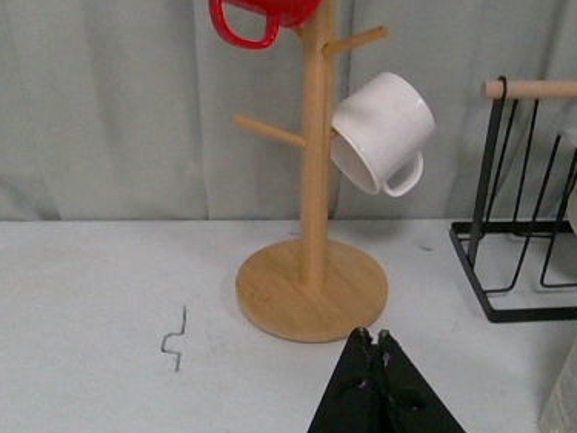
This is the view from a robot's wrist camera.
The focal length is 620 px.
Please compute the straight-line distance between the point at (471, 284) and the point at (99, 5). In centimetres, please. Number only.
37.7
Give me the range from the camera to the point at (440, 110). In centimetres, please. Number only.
52.6
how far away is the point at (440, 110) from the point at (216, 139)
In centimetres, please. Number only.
19.6
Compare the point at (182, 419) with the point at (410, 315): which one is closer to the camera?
point at (182, 419)
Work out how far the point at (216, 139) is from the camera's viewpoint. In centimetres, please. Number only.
53.2
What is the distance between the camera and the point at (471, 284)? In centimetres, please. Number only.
52.9
